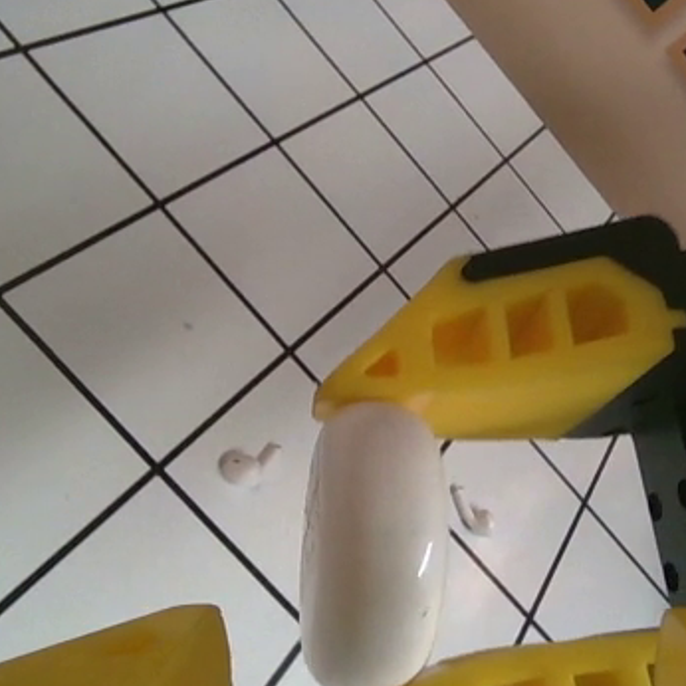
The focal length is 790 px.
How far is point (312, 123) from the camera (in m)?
0.50
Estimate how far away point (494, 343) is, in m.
0.14
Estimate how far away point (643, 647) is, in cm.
12.1
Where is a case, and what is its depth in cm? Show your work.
Pixel: (375, 554)
Endpoints: (301, 545), (447, 557)
Span in pixels = √((447 - 301)² + (557 - 545)²) = 146 px
Real span ≈ 2.4 cm
Distance from the camera = focal length · real span / span in pixels = 790 · 2.4 / 146 = 13.0 cm
